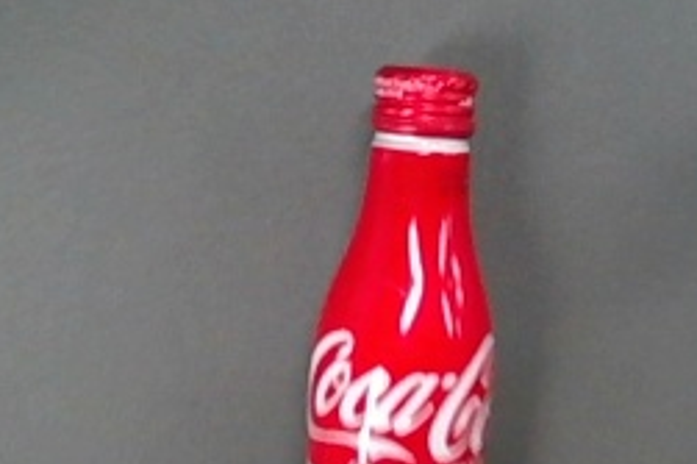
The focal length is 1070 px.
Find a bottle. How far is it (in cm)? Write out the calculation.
Pixel: (406, 340)
Edge pixels: (309, 388), (486, 408)
Size in the image = sqrt((486 - 309)^2 + (408 - 388)^2) = 178 px
Physical size: about 4.6 cm
Distance = focal length * physical size / size in the image = 1070 * 4.6 / 178 = 27.7 cm
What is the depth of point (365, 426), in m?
0.272
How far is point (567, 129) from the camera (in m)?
0.312
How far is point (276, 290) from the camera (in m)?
0.325
